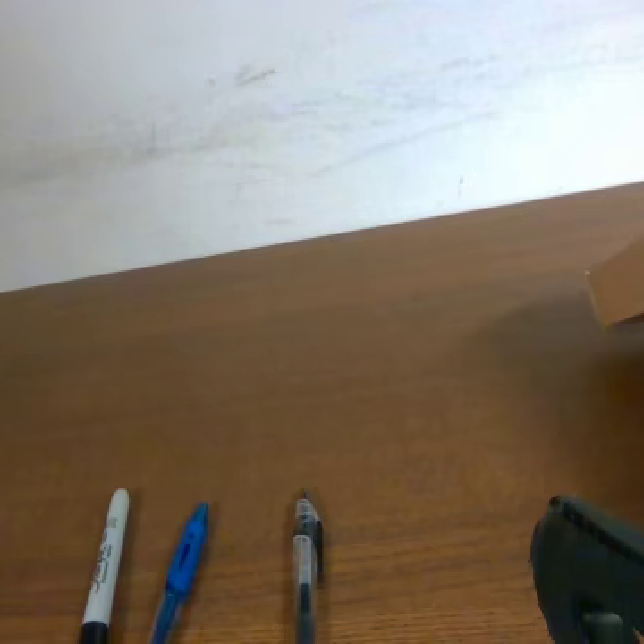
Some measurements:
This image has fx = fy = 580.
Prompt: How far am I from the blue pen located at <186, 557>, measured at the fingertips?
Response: The blue pen located at <186, 557> is 210 millimetres away.

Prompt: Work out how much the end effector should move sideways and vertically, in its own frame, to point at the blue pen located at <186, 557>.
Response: In gripper coordinates, pointing the fingers straight at the blue pen located at <186, 557> calls for a shift of 37 millimetres left and 157 millimetres down.

